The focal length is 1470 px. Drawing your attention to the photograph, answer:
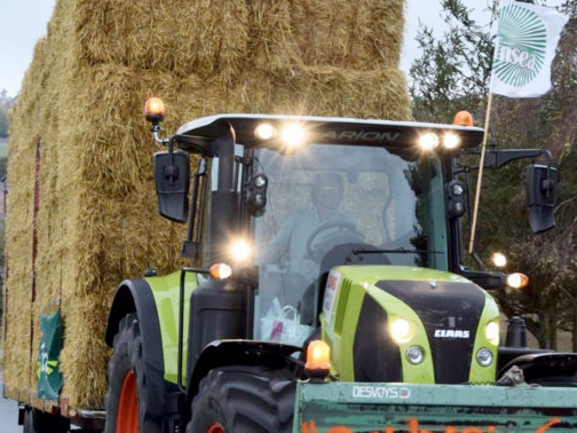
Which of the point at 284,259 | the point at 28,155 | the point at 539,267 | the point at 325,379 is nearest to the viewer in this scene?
the point at 325,379

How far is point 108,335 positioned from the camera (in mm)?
10559

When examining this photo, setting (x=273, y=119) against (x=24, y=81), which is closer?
(x=273, y=119)

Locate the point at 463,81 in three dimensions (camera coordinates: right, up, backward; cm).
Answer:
(282, 217, -2389)

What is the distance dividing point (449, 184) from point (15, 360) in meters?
6.84

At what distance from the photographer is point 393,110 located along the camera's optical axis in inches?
451

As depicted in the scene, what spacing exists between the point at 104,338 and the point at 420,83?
14.3m

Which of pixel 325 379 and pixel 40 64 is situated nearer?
pixel 325 379

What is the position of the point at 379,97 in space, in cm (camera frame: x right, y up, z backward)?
(71, 92, -1147)

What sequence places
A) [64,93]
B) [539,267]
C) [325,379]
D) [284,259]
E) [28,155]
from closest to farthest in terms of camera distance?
1. [325,379]
2. [284,259]
3. [64,93]
4. [28,155]
5. [539,267]

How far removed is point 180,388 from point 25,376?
478 centimetres

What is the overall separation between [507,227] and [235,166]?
1378 cm

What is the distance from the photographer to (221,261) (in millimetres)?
8588

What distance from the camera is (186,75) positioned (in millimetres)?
11193

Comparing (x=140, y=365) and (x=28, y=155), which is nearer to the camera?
(x=140, y=365)

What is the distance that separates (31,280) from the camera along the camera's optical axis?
13503 mm

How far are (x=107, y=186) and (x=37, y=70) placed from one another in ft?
9.97

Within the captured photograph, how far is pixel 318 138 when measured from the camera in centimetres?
865

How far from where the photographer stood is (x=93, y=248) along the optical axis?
1068cm

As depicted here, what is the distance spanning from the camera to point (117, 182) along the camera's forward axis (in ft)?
35.2

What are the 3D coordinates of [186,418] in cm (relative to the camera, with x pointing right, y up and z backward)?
(-62, -123, -895)

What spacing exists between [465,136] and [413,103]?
602 inches

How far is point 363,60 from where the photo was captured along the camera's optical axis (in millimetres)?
11798
